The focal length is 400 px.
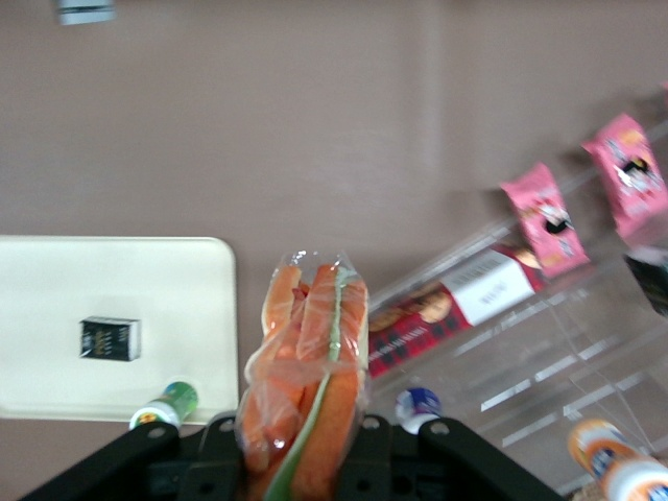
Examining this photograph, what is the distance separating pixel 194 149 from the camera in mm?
542

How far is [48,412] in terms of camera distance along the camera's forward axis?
59.3 cm

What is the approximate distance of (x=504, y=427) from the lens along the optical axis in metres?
0.545

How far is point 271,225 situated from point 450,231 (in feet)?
0.781

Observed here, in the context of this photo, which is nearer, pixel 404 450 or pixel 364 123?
pixel 404 450

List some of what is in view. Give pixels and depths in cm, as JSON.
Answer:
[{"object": "sandwich", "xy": [309, 365], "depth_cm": 11.7}]

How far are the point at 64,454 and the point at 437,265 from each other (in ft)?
2.030

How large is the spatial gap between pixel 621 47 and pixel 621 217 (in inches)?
8.57

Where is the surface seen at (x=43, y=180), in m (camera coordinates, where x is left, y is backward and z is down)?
(0.415, -0.560, -0.100)

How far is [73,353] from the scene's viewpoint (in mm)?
580

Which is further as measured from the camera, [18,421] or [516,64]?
[18,421]

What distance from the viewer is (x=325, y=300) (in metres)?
0.140

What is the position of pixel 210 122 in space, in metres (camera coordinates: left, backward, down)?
(0.172, -0.537, -0.172)

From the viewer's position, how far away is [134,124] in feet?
1.786

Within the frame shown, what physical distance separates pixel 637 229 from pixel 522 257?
19.5cm

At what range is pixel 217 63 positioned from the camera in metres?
0.529

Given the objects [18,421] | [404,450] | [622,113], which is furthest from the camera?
[18,421]

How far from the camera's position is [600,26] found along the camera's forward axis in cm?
49.4
